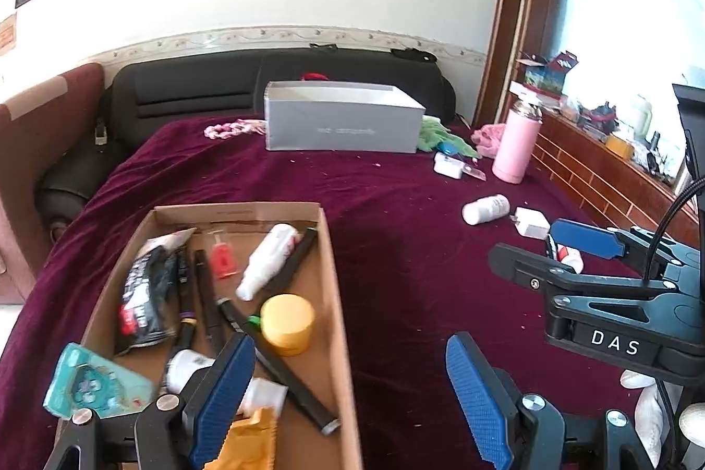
1. What depth does the camera see the shallow cardboard tray at (x=346, y=424) at? A rough figure will do. Reply in plain English.
Maybe 180 millimetres.
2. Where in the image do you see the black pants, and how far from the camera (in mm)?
I can't see the black pants here.
3. At which pixel can you see the creased orange packet, and how far away, in mm?
(x=241, y=461), 149 millimetres
4. Find a squat yellow jar and give the pixel.
(x=288, y=324)
